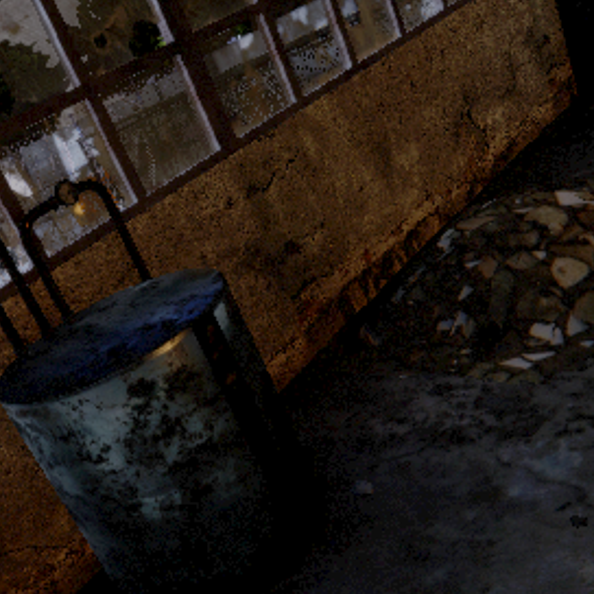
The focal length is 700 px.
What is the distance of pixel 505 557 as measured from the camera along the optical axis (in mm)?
4807

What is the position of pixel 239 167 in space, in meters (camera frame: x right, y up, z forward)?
(-0.69, 1.41, 7.88)

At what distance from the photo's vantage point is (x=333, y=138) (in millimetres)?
9144

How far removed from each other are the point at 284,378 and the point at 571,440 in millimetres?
3379

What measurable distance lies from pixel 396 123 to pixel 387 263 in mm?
1947

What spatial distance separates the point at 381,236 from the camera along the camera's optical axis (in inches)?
386

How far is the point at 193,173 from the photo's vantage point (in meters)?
7.42

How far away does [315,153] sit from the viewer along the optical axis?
8.87 m

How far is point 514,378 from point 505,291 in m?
1.18

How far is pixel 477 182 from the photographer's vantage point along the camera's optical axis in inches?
464

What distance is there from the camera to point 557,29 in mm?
14231

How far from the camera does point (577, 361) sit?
259 inches

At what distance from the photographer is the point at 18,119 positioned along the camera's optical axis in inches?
234

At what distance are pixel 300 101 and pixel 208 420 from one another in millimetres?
5149

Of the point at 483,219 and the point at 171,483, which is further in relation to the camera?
the point at 483,219

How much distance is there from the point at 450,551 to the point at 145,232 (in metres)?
3.98

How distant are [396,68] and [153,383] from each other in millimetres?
7166

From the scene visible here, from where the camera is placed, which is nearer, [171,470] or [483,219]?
[171,470]

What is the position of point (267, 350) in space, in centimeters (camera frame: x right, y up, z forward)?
(-38, -64, 805)

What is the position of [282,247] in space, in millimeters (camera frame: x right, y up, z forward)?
(-220, 547, 8333)
